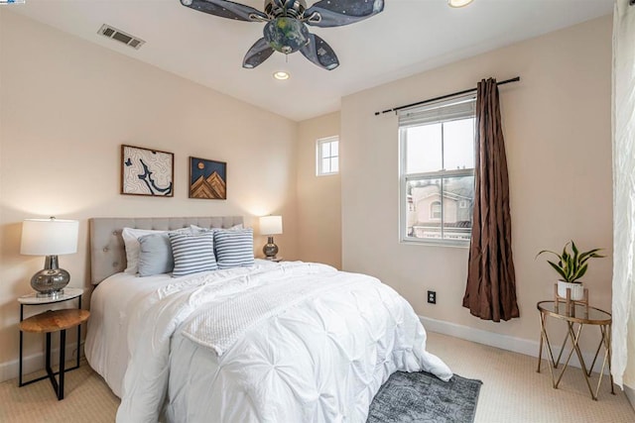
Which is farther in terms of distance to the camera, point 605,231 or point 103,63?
point 103,63

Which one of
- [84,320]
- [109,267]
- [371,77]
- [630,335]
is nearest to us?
[630,335]

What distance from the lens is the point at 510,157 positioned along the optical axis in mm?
2555

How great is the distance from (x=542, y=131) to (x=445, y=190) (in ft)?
3.00

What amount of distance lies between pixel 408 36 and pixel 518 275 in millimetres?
2301

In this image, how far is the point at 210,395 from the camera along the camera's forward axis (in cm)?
116

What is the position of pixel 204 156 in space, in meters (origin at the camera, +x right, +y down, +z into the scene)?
(-1.34, -0.66, 3.38)

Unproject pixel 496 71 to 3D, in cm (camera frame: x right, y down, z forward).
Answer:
(165, -129, 262)

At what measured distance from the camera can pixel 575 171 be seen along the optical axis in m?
2.29

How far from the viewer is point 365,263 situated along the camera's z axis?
347 centimetres

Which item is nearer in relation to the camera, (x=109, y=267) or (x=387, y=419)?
(x=387, y=419)

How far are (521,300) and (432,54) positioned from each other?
7.88 ft

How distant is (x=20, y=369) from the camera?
2006 millimetres

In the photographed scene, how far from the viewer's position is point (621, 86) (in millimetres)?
1577

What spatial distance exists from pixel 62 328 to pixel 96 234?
87 centimetres

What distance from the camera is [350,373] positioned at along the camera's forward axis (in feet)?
5.02

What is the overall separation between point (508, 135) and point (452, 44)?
3.14 ft

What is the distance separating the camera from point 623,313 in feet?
4.92

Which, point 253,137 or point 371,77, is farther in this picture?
point 253,137

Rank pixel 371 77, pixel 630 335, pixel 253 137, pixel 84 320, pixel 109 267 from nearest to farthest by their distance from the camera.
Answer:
pixel 630 335 < pixel 84 320 < pixel 109 267 < pixel 371 77 < pixel 253 137

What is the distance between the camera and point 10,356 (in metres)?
2.14

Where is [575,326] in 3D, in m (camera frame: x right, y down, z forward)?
(2.08, 0.93, 2.29)

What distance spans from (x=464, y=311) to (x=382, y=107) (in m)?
2.36
